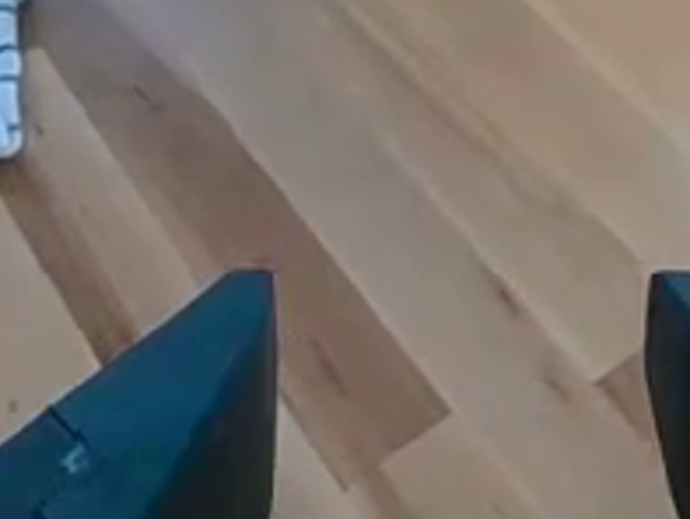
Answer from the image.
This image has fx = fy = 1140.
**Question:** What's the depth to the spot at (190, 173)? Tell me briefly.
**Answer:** The depth of the spot at (190, 173) is 43.8 centimeters.

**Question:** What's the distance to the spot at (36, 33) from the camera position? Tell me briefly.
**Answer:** Looking through the camera, the spot at (36, 33) is about 48.1 centimeters away.

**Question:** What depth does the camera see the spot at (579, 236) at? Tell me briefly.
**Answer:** The distance from the camera to the spot at (579, 236) is 41.2 centimeters.

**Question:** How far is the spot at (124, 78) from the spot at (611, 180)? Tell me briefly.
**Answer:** A string stretched from the spot at (124, 78) to the spot at (611, 180) would measure 20.0 centimeters.

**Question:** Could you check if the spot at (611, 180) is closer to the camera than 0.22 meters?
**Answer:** no

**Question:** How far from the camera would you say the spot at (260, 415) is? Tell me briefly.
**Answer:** The distance from the camera to the spot at (260, 415) is 9.5 centimeters.

